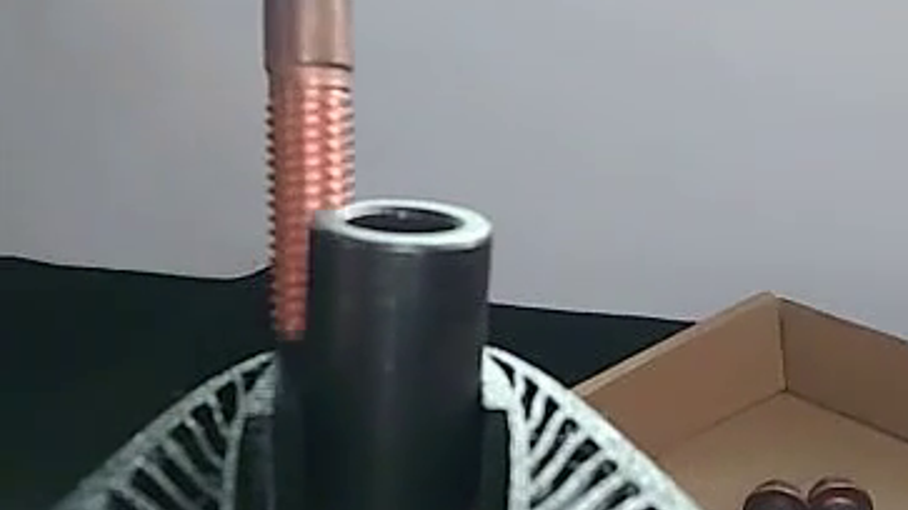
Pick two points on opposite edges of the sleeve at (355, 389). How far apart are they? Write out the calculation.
Actual span ≈ 2.2 cm
Edge pixels: (281, 386), (479, 396)
Apparent span = √((479 - 281)² + (396 - 386)²) = 198 px
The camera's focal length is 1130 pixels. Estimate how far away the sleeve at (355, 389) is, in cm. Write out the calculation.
Distance from the camera = focal length · actual span / apparent span = 1130 · 2.2 / 198 = 12.6 cm
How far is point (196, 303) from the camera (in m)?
0.593
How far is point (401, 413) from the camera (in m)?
0.121
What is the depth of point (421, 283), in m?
0.119
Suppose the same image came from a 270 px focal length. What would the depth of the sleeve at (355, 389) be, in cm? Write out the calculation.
Distance from the camera = focal length · actual span / apparent span = 270 · 2.2 / 198 = 3.0 cm
